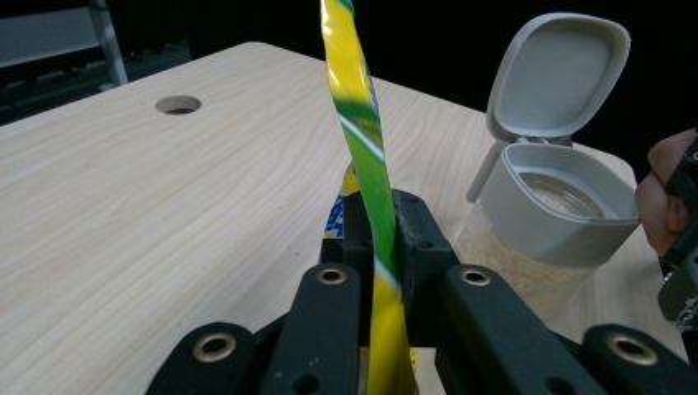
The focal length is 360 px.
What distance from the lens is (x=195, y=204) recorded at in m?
0.30

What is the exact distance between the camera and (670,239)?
0.541 ft

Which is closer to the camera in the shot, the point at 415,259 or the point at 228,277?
the point at 415,259

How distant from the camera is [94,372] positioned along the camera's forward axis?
192 millimetres

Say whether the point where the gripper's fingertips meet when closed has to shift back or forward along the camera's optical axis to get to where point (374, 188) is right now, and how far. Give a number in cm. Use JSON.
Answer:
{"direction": "back", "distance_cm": 2.9}

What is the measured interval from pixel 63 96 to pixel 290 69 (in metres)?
1.68

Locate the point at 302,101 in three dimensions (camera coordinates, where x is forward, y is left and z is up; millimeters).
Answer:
(464, 61, 125)

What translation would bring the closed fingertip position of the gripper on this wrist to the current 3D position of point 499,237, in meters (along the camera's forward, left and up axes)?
(0.107, -0.084, -0.017)

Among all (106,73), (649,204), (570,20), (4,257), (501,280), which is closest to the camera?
(501,280)

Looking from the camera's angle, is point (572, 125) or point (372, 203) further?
point (572, 125)

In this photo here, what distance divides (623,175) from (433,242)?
476mm

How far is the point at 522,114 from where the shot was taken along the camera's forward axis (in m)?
0.24

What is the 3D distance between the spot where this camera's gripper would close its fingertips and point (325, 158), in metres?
0.27

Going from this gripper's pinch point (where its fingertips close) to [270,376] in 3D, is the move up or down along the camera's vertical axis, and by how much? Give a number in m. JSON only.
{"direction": "down", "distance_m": 0.017}

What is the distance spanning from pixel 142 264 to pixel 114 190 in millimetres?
91

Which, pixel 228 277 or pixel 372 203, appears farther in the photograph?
pixel 228 277

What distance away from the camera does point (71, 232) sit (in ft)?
0.85

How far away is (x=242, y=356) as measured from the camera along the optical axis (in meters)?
0.05

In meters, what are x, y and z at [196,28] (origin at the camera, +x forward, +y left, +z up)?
(1.408, 0.605, 0.670)

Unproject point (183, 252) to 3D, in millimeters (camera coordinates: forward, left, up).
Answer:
(259, 120, -40)

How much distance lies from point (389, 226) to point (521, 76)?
0.19m

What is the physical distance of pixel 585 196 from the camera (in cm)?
23.6

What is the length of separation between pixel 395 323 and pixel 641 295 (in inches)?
12.38

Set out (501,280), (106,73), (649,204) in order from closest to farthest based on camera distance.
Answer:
1. (501,280)
2. (649,204)
3. (106,73)

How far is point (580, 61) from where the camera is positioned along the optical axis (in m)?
0.22

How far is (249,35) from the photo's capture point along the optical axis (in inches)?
56.71

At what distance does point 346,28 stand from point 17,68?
196.1 centimetres
